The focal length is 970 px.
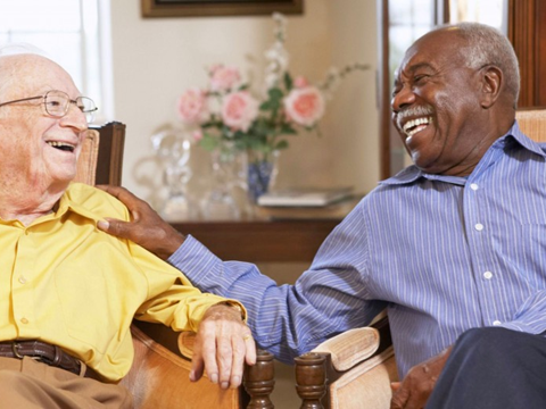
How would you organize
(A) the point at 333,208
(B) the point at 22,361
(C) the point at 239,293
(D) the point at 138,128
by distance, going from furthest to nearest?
1. (D) the point at 138,128
2. (A) the point at 333,208
3. (C) the point at 239,293
4. (B) the point at 22,361

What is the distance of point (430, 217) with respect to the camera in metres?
2.10

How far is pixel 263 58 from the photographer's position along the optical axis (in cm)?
443

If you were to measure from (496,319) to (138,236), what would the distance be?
76 centimetres

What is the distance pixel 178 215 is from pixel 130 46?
2.93ft

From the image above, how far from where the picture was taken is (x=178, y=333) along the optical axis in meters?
2.00

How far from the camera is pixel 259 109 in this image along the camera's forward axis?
4174mm

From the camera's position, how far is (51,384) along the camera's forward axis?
1.76 m

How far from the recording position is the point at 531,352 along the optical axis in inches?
62.5

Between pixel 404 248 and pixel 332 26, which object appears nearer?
pixel 404 248

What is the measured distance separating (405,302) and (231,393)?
0.43 metres

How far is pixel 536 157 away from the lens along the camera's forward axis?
83.1 inches

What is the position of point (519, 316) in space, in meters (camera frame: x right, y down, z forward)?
(0.48, 0.22, 1.91)

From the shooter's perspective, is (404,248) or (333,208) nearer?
(404,248)

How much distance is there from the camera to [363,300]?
2.17 m

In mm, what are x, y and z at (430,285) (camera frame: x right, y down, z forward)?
(326, 169, 2037)

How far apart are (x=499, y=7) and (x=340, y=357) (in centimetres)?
139

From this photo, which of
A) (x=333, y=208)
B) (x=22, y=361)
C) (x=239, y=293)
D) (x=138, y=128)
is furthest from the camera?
(x=138, y=128)

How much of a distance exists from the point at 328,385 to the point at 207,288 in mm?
409

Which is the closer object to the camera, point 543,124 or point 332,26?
point 543,124

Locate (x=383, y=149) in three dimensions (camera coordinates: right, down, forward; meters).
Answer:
(0.39, -0.19, 3.46)

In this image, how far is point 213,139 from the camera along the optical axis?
4153mm

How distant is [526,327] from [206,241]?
2058 millimetres
